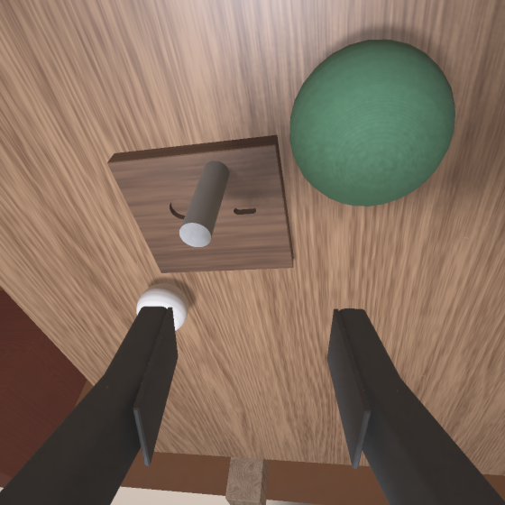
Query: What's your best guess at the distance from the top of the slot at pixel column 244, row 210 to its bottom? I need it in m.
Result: 0.005
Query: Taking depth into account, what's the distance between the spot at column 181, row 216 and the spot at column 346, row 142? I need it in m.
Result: 0.132
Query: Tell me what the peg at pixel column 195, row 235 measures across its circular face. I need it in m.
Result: 0.015
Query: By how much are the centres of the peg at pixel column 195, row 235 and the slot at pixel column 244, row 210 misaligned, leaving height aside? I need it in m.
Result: 0.030
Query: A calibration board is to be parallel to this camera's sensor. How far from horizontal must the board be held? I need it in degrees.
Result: 44
